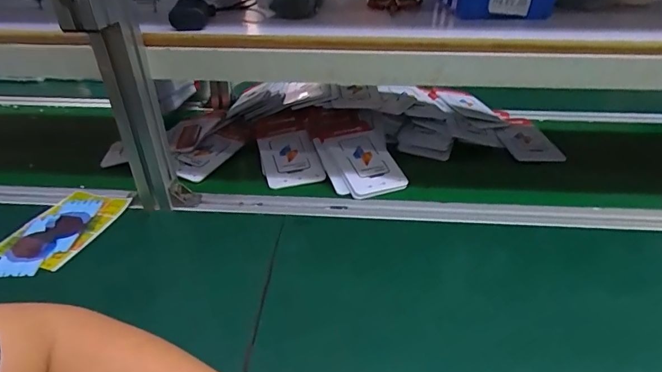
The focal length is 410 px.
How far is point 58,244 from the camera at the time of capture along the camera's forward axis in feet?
1.650

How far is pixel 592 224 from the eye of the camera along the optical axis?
542mm

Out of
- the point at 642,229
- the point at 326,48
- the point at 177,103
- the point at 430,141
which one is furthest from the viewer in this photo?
the point at 177,103

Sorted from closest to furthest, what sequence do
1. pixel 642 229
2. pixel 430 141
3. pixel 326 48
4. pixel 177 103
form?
pixel 326 48 → pixel 642 229 → pixel 430 141 → pixel 177 103

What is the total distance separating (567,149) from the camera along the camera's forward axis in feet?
2.350

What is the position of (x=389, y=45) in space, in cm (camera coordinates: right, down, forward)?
(6.6, -15.9, 46.8)

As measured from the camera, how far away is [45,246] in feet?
1.647

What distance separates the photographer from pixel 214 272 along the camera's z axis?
0.524 m

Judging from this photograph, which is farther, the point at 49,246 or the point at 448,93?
the point at 448,93

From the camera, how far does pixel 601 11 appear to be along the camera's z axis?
1.842ft

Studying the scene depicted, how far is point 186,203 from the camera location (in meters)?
0.570

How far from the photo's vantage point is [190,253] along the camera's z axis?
1.781ft

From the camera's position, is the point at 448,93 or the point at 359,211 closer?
the point at 359,211

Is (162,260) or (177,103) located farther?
(177,103)

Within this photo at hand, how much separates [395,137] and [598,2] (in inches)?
13.36

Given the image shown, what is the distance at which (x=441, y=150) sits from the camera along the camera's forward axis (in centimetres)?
69.9

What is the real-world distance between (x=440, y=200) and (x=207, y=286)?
34.0 centimetres

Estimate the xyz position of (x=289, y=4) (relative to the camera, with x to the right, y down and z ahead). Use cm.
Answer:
(-5.4, -23.3, 53.4)

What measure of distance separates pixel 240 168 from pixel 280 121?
0.119 meters

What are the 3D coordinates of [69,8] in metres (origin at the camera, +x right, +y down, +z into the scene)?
(-0.251, -0.170, 0.397)

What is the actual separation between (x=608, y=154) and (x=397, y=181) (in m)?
0.456

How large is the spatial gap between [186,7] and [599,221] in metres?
0.596

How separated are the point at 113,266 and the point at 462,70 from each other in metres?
0.483
